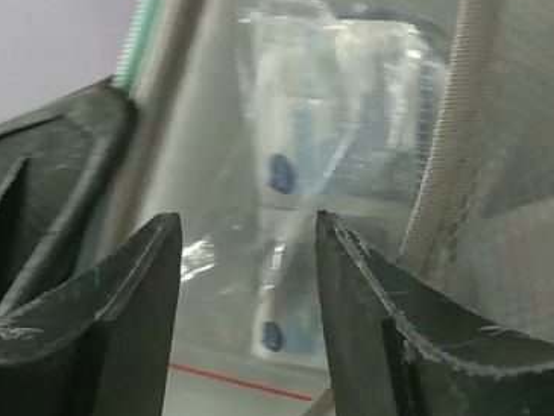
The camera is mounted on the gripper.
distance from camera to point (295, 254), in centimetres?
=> 15.8 centimeters
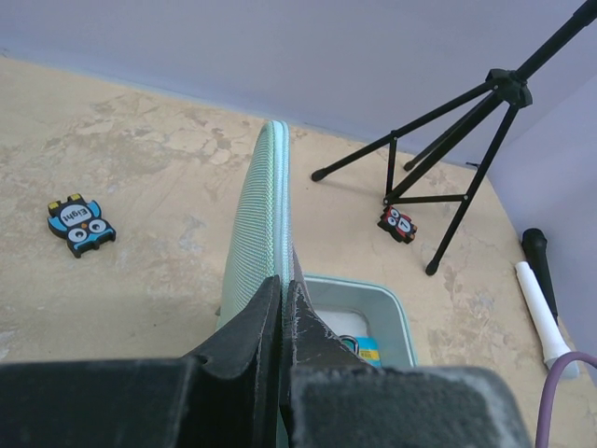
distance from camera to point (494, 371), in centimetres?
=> 59.1 centimeters
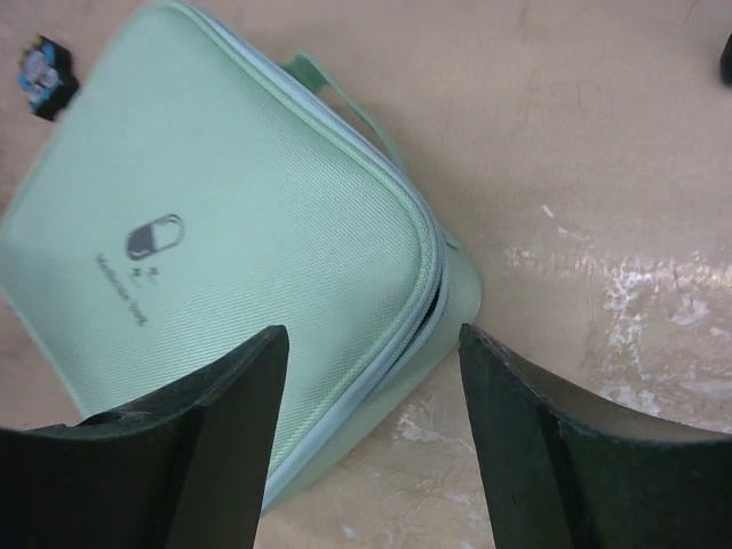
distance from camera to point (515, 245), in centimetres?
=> 26.2 centimeters
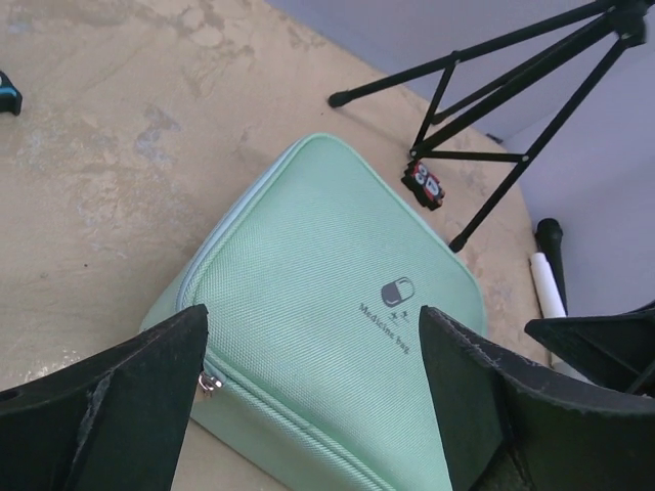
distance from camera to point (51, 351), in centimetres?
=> 23.5 centimeters
